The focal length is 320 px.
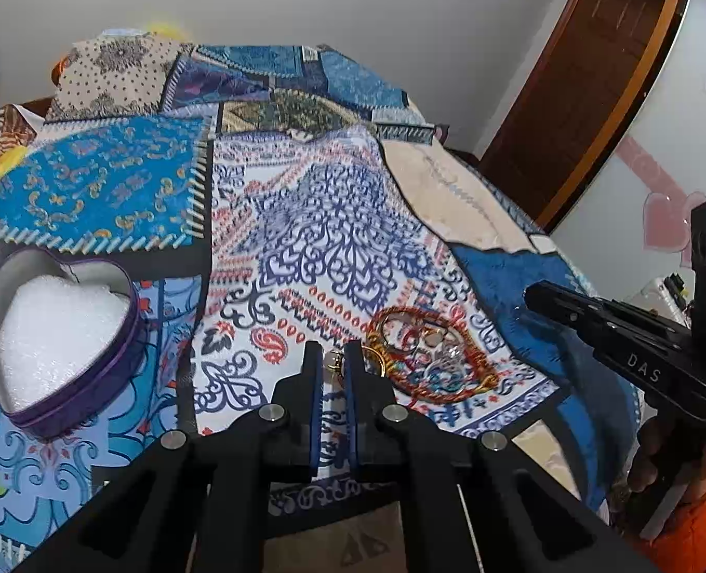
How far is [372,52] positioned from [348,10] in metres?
0.270

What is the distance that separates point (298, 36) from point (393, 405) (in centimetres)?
154.5

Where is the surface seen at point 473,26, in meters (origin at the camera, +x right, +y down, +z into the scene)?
(0.706, -1.435, 1.246)

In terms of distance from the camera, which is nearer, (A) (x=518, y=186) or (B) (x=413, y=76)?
(B) (x=413, y=76)

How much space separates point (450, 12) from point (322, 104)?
1448 millimetres

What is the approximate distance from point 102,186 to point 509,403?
31.4 cm

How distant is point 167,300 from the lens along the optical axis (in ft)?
0.543

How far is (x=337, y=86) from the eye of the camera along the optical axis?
1.971ft

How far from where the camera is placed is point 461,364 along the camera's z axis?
0.152 metres

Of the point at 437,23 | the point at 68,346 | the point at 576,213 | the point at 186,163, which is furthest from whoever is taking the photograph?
the point at 437,23

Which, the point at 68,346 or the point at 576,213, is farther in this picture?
the point at 576,213

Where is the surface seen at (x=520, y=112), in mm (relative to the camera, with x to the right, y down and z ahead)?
(1127, -1124, 1666)

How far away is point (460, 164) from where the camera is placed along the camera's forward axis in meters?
0.402

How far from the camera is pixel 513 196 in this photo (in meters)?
1.826

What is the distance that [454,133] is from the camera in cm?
192.5

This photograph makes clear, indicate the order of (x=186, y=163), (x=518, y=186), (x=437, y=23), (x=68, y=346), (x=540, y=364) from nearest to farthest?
(x=68, y=346) → (x=540, y=364) → (x=186, y=163) → (x=437, y=23) → (x=518, y=186)

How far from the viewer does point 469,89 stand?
64.21 inches

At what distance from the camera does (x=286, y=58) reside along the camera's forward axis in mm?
622

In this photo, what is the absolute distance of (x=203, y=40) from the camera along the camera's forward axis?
0.936 m

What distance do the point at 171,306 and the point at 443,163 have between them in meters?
0.361

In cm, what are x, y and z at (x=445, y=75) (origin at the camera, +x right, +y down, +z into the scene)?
(56.1, -121.2, 150.6)

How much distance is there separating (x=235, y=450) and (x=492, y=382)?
128 mm

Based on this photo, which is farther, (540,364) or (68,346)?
(540,364)
